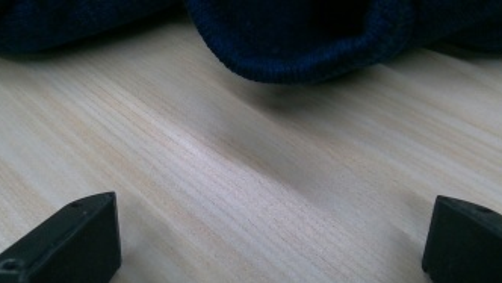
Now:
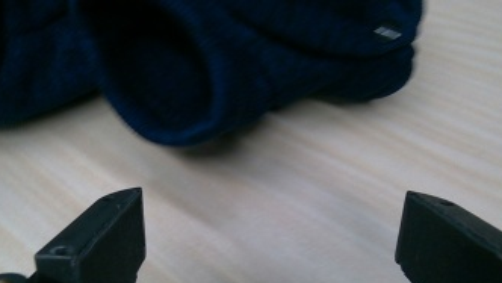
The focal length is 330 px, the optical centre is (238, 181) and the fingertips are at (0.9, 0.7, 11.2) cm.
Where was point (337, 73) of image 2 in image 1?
[494, 5]
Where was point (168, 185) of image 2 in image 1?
[249, 143]
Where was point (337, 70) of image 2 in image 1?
[496, 0]
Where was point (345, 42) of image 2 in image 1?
out of view
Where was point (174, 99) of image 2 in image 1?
[271, 24]
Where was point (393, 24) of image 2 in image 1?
out of view
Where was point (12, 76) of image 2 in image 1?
out of view
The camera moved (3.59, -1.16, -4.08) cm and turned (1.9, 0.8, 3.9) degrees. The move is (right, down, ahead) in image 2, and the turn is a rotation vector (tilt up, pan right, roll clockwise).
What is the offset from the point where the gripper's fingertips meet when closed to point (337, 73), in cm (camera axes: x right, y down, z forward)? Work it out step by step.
Match in image 1: (494, 5)
Lens distortion: small
With the camera's turn undone = (494, 5) rotated by (-1.9, -0.8, -3.9) degrees = (471, 4)
Shift in x = 471 - 337 = 134 px
Pixels from centre = 471 - 238 = 233 px
Depth = (focal length * move right - pixels from centre * move ahead) / shift = (330 * 3.59 - 233 * (-4.08)) / 134 = (1184.7 - (-950.64)) / 134 = 2135.34 / 134 = 15.9 cm
Right of the camera = (x - centre x) * depth / focal length = (337 - 238) * 15.9 / 330 = 4.8 cm
Down from the camera = (y - centre y) * depth / focal length = (73 - 181) * 15.9 / 330 = -5.2 cm
Offset = (right, down, depth) - fingertips = (4.8, -5.2, 15.9) - (0.9, 0.7, 11.2) = (3.9, -5.9, 4.7) cm
If I closed now, would that point be between the fingertips? no
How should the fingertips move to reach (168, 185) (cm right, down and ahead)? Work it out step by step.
Match in image 1: (249, 143)
Lens distortion: small
With the camera's turn undone = (249, 143) rotated by (-1.9, -0.8, -3.9) degrees = (242, 154)
Shift in x = 242 - 168 = 74 px
Pixels from centre = 242 - 238 = 4 px
Depth = (focal length * move right - pixels from centre * move ahead) / shift = (330 * 3.59 - 4 * (-4.08)) / 74 = (1184.7 - (-16.32)) / 74 = 1201.02 / 74 = 16.2 cm
Right of the camera = (x - centre x) * depth / focal length = (168 - 238) * 16.2 / 330 = -3.4 cm
Down from the camera = (y - centre y) * depth / focal length = (185 - 181) * 16.2 / 330 = 0.2 cm
Offset = (right, down, depth) - fingertips = (-3.4, 0.2, 16.2) - (0.9, 0.7, 11.2) = (-4.3, -0.5, 5.0) cm
If I closed now, would that point be between the fingertips? no
